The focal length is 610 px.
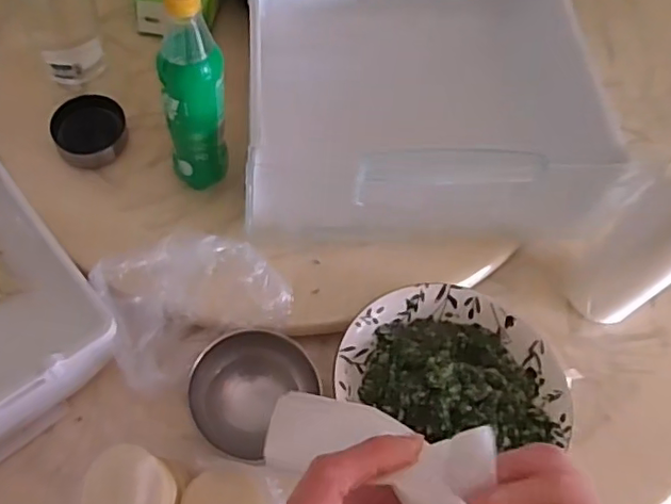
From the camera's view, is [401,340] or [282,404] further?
[401,340]

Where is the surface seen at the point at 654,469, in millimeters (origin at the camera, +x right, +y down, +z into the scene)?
(290, 206, 633)

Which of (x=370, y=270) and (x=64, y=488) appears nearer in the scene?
(x=64, y=488)

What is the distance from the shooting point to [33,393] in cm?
49.1

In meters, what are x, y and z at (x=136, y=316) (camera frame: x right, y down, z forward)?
(-0.198, 0.064, 0.571)

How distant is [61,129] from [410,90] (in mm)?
425

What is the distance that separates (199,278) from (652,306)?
478 mm

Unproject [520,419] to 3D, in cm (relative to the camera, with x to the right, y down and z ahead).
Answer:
(16.0, 15.3, 58.9)

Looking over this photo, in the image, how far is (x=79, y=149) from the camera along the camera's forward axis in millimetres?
674

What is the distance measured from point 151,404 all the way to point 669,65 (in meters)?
0.782

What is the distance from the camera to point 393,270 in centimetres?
66.4

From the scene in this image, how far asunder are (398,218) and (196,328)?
0.251m

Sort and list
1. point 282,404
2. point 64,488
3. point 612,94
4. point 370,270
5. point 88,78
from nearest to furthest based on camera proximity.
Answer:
point 282,404 < point 64,488 < point 370,270 < point 88,78 < point 612,94

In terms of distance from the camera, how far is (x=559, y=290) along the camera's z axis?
2.323 ft

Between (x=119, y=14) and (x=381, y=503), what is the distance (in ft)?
2.439

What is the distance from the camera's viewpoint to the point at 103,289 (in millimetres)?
559

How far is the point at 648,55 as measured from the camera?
0.895m

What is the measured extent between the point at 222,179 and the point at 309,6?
24.6 centimetres

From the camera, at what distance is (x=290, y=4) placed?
2.434ft

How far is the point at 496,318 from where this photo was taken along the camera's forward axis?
2.068 feet

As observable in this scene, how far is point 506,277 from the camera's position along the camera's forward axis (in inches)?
28.01

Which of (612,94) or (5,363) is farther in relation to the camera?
(612,94)

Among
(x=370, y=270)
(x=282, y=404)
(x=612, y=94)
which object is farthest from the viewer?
(x=612, y=94)
